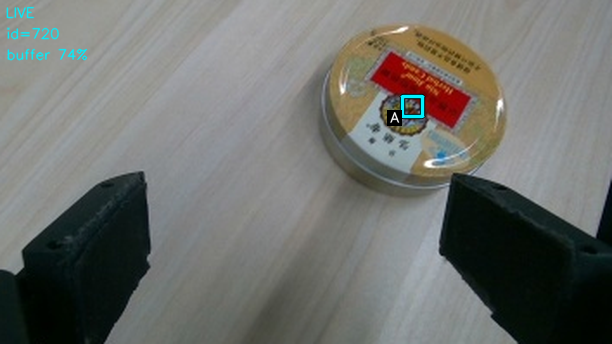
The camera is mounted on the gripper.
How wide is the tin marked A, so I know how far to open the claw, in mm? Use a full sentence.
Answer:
From the image, the width of the tin marked A is estimated at 71 millimeters.
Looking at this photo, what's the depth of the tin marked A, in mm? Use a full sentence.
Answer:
The tin marked A lies at roughly 143 millimeters from the camera.
